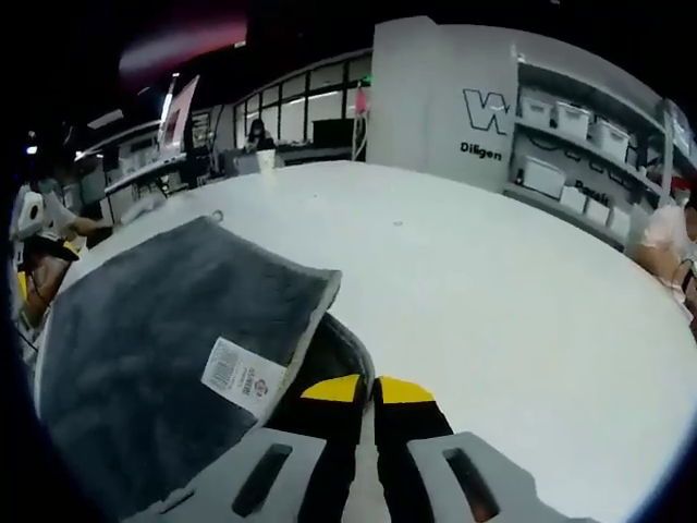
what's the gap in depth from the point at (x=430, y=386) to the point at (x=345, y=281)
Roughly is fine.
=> Roughly 9 cm.
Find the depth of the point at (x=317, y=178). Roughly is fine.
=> Roughly 63 cm.
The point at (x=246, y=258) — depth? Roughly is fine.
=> Roughly 21 cm.
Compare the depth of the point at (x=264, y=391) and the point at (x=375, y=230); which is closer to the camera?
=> The point at (x=264, y=391).
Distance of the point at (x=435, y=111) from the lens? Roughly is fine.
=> Roughly 198 cm.
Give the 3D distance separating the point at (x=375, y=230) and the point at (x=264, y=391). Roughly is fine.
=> Roughly 26 cm.
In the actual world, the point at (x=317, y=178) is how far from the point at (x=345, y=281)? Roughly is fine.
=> Roughly 51 cm.
